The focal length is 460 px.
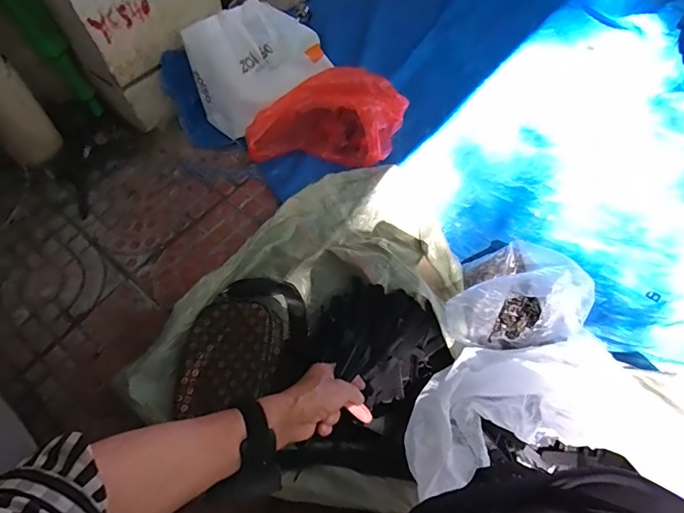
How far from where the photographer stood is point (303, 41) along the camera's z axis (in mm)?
1041

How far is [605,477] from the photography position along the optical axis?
310 mm

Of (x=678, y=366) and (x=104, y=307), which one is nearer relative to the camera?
(x=678, y=366)

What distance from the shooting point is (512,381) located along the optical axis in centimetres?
57.8

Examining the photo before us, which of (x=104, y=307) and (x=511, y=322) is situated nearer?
(x=511, y=322)

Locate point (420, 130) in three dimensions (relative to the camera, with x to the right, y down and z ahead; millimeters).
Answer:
(177, -282, 1032)

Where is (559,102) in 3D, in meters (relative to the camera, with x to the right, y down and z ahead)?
(0.505, -0.359, 1.072)

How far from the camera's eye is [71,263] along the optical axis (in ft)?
2.959

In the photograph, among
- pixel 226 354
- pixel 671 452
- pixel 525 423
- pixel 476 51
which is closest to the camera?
pixel 671 452

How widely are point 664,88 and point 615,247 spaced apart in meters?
0.489

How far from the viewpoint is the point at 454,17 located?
1194 millimetres

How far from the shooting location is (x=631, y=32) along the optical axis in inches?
44.67

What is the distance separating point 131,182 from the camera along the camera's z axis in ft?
3.265

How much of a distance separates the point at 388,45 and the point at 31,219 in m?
0.907

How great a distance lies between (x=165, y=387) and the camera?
0.751 metres

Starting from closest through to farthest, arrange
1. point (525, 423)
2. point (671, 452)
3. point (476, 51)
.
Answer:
1. point (671, 452)
2. point (525, 423)
3. point (476, 51)

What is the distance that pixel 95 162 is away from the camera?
1.012m

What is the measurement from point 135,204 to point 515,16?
105.3cm

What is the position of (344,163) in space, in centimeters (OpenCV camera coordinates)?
(0.5, -20.1, 100.0)

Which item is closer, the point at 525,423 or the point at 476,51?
the point at 525,423

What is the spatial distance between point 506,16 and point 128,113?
0.969 m

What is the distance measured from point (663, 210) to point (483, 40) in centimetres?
58.5

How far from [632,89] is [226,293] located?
3.373ft
